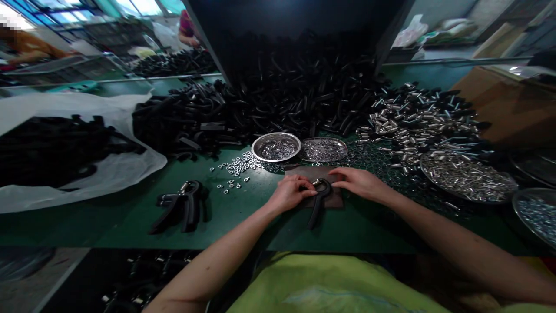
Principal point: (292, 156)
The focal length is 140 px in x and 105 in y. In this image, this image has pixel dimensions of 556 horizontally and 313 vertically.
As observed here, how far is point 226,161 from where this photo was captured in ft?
1.590

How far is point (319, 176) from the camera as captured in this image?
38.4 centimetres

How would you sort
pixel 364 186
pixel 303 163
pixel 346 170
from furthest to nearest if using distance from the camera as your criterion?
pixel 303 163 → pixel 346 170 → pixel 364 186

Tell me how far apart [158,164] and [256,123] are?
39.6 cm

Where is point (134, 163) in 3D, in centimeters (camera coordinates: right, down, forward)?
(-58.3, 3.5, 50.0)

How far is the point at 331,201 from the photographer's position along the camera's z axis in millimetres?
344

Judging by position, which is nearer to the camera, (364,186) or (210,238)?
(364,186)

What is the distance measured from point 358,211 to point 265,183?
10.37 inches

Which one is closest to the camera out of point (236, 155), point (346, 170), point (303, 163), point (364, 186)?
point (364, 186)

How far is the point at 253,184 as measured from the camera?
407 millimetres

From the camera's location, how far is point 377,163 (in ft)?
1.386

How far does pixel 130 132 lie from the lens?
1.552 feet

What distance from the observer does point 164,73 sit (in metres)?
1.128

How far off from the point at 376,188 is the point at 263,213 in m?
0.217

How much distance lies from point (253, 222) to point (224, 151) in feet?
1.223

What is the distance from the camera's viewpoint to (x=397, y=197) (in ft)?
0.771

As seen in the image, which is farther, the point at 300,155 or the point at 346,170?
the point at 300,155

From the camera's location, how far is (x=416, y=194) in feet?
1.158

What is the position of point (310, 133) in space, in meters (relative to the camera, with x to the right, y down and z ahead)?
(0.067, -0.116, 0.511)

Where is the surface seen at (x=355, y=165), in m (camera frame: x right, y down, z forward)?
(0.197, 0.040, 0.422)

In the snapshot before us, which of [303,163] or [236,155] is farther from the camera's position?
[236,155]

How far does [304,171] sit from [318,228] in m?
0.187

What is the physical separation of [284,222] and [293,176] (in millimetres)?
146
